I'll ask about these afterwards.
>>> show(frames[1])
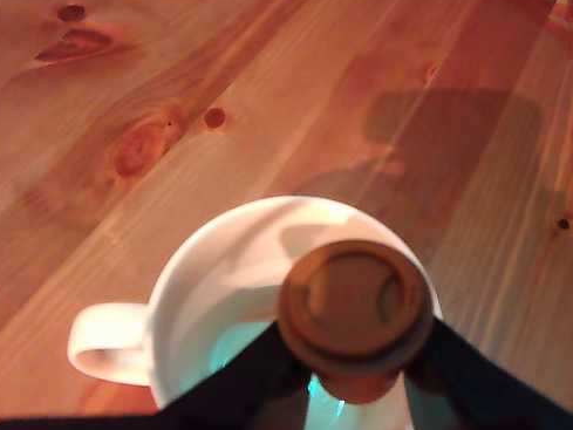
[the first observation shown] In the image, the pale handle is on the left.
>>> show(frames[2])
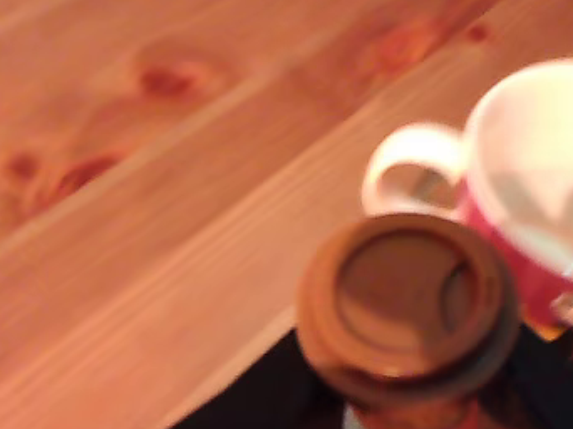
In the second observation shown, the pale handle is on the right.
